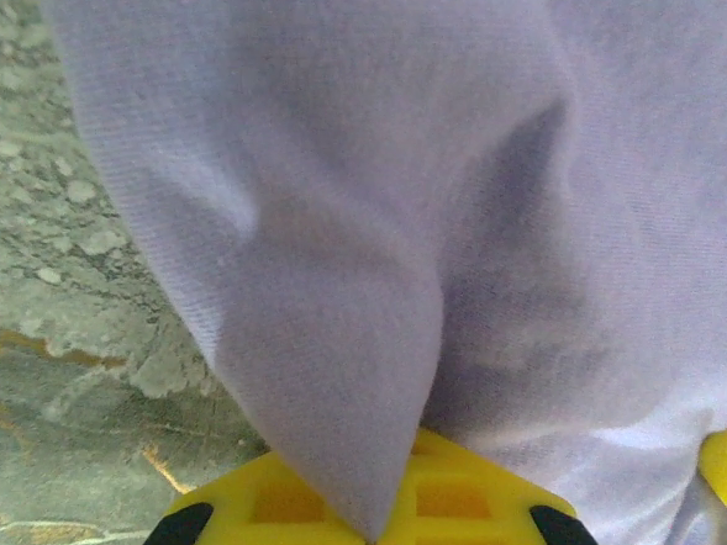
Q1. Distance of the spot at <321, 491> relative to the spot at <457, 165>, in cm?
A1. 5.3 centimetres

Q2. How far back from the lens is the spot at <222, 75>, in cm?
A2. 6.1 centimetres

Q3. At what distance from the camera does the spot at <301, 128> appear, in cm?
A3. 6.7 centimetres

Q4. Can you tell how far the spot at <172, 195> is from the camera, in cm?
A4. 6.3 centimetres

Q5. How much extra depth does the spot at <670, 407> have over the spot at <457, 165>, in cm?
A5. 3.7 centimetres

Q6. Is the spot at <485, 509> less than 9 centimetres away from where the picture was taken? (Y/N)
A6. Y

